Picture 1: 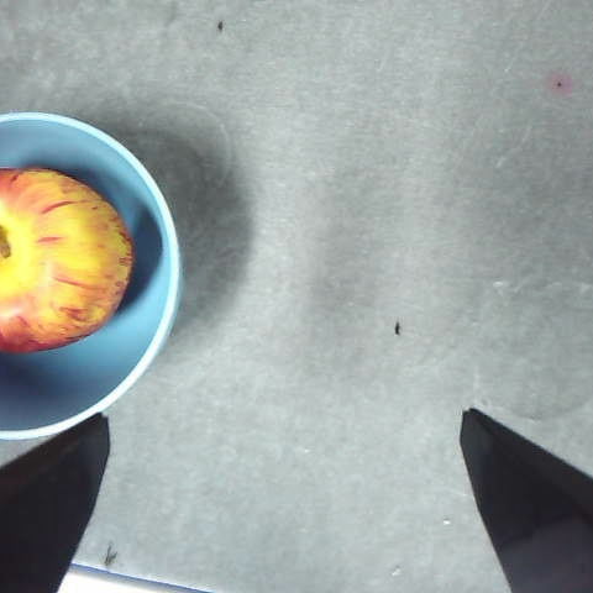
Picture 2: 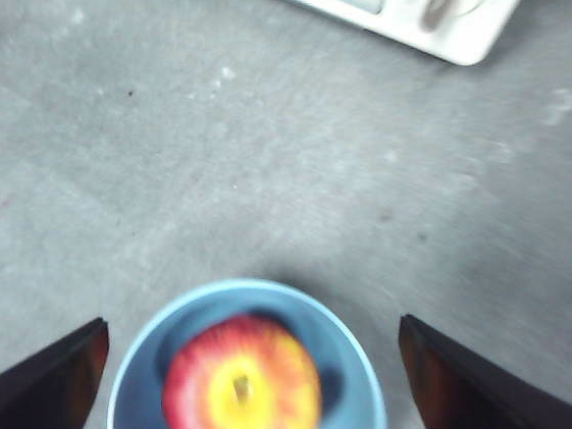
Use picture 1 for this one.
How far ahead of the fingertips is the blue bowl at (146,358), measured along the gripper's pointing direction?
Looks like 7.0 cm.

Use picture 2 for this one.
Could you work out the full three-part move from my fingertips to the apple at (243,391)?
0.5 cm to the left, 6.7 cm down and 5.3 cm forward.

